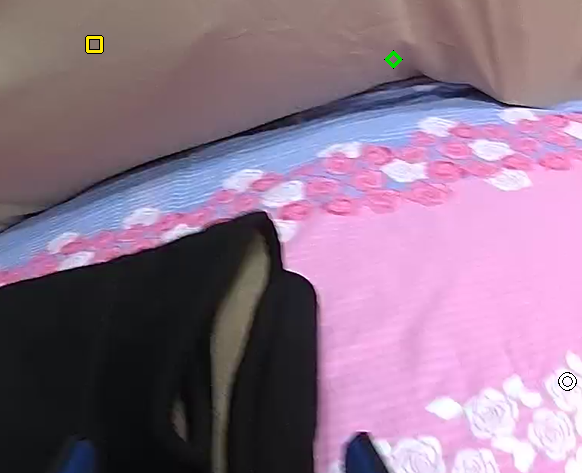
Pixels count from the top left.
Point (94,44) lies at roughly 13.4 in from the camera.
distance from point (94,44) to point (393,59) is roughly 10.7 in
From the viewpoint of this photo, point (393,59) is 17.0 in away.
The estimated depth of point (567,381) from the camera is 7.3 in.
